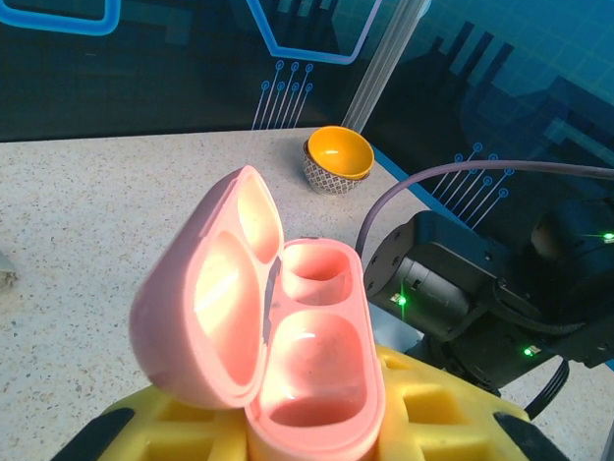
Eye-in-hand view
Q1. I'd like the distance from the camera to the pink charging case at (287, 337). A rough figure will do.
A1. 7 centimetres

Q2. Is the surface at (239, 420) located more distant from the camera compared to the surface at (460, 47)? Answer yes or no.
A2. no

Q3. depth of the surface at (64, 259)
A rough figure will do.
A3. 39 centimetres

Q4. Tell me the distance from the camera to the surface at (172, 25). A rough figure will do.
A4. 51 centimetres

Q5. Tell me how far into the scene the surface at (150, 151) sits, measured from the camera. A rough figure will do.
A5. 57 centimetres

